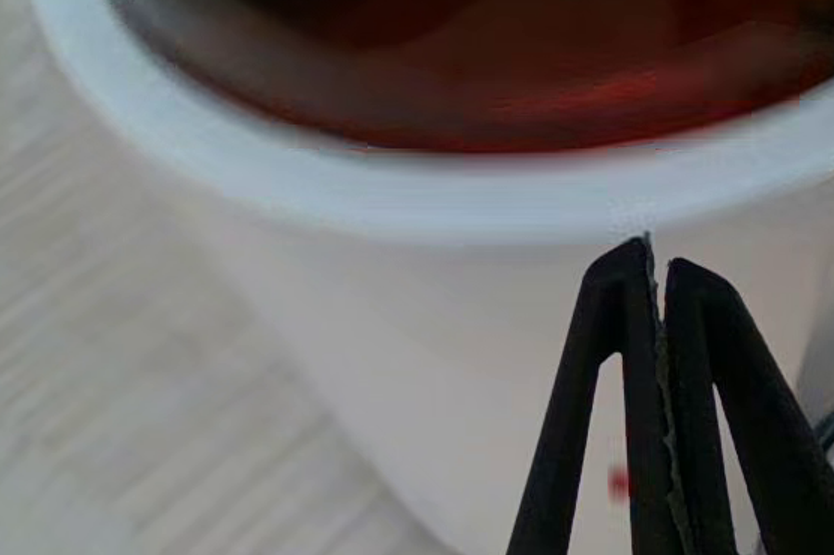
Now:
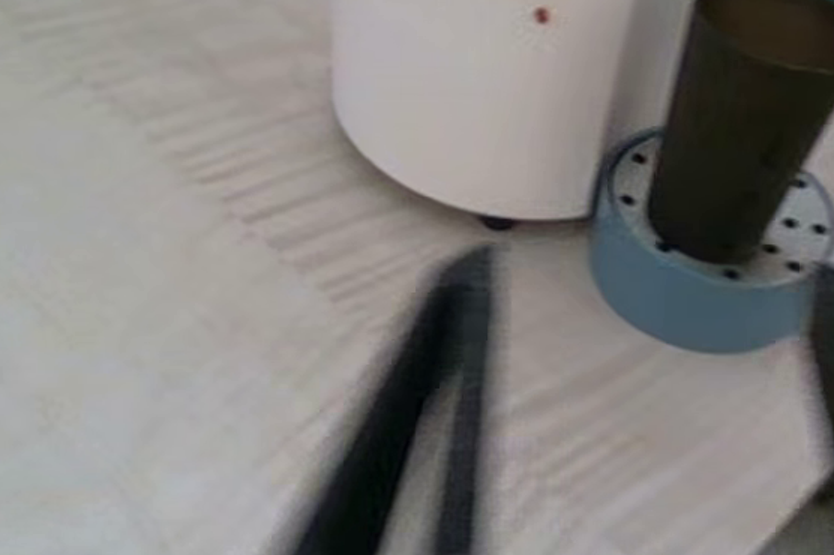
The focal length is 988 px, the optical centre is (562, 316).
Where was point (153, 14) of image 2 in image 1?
[104, 275]
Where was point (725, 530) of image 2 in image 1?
out of view
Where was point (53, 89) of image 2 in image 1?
[1, 461]
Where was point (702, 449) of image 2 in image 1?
out of view
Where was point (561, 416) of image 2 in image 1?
out of view
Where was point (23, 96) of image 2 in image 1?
out of view
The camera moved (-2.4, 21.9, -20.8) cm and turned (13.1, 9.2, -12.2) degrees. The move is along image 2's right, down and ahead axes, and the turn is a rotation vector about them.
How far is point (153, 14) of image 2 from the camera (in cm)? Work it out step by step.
Same point in image 1: (104, 275)
Lens distortion: small
With the camera's turn undone = (104, 275) rotated by (-13.1, -9.2, 12.2) degrees = (-112, 384)
Shift in y = 384 - 14 = 370 px
Pixels from centre = 384 - 316 = 68 px
Depth = (focal length * move down - pixels from centre * move ahead) / shift = (988 * 21.9 - 68 * (-20.8)) / 370 = (21637.2 - (-1414.4)) / 370 = 23051.6 / 370 = 62.3 cm
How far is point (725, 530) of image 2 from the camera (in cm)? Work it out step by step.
Same point in image 1: out of view, so can't triangulate
Depth by eye ~ 42.5 cm
